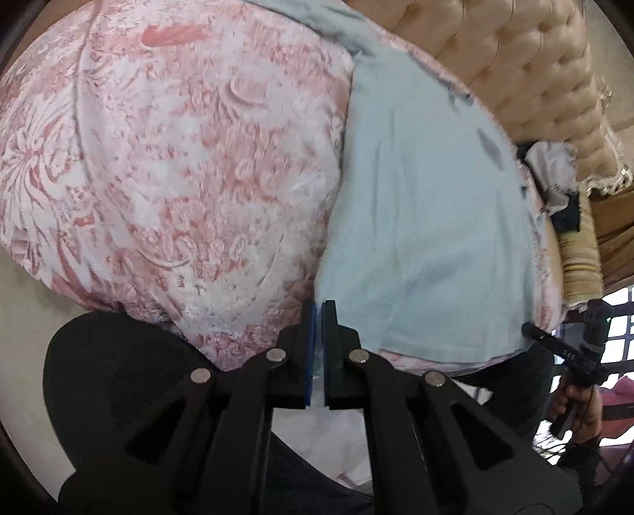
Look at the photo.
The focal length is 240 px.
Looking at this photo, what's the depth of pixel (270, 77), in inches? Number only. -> 7.5
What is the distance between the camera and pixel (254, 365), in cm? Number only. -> 7.7
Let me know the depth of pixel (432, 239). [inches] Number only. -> 7.9
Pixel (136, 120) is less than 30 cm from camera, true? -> yes
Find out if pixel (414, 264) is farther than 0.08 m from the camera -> yes
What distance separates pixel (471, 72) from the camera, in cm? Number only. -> 42.2
